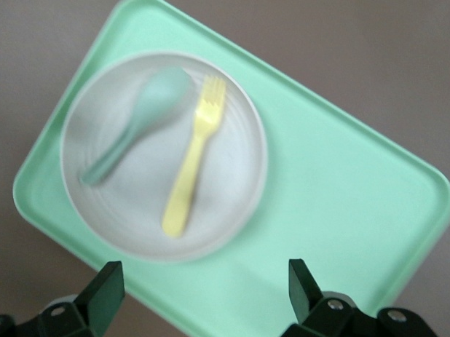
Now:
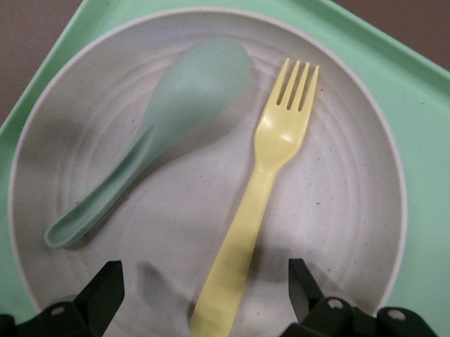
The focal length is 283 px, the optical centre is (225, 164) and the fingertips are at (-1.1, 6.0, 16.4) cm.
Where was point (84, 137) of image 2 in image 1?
[98, 122]
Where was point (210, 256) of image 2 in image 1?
[171, 187]
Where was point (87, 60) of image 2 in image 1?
[99, 80]
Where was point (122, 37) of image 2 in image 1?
[119, 68]
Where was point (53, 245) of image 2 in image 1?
[84, 183]
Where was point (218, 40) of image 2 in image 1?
[171, 67]
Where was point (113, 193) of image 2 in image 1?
[116, 154]
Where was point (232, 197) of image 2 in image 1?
[181, 154]
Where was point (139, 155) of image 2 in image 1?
[130, 132]
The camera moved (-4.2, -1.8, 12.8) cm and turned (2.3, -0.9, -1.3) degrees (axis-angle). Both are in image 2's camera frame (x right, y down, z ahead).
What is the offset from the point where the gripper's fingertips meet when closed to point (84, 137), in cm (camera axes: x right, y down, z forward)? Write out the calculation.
Same point in image 1: (98, 122)
Lens distortion: small
With the camera's turn undone = (98, 122) rotated by (-2.3, 0.9, 1.3) degrees = (105, 131)
Parallax in x = 105 - 84 = 21 px
Pixels from centre = 105 - 225 = -120 px
Depth = (focal length · move right - pixels from centre · move ahead) / parallax = (283 · (-4.2) - (-120) · 12.8) / 21 = (-1188.6 - (-1536)) / 21 = 347.4 / 21 = 16.5 cm
Right of the camera = (x - centre x) · depth / focal length = (84 - 225) · 16.5 / 283 = -8.2 cm
Down from the camera = (y - centre y) · depth / focal length = (137 - 164) · 16.5 / 283 = -1.6 cm
Offset = (right, down, depth) - fingertips = (-8.2, -1.6, 16.5) - (-1.1, 6.0, 16.4) = (-7.1, -7.6, 0.1) cm
Between the fingers? no
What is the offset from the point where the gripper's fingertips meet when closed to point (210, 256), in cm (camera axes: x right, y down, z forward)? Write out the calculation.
Same point in image 1: (171, 187)
Lens distortion: small
With the camera's turn undone = (171, 187) rotated by (-2.3, 0.9, 1.3) degrees = (175, 197)
Parallax in y = 197 - 256 = -59 px
Pixels from centre = 197 - 164 = 33 px
Depth = (focal length · move down - pixels from centre · move ahead) / parallax = (283 · (-1.8) - 33 · 12.8) / (-59) = (-509.4 - 422.4) / (-59) = -931.8 / (-59) = 15.8 cm
Right of the camera = (x - centre x) · depth / focal length = (210 - 225) · 15.8 / 283 = -0.8 cm
Down from the camera = (y - centre y) · depth / focal length = (256 - 164) · 15.8 / 283 = 5.1 cm
Offset = (right, down, depth) - fingertips = (-0.8, 5.1, 15.8) - (-1.1, 6.0, 16.4) = (0.3, -0.9, -0.6) cm
Between the fingers? yes
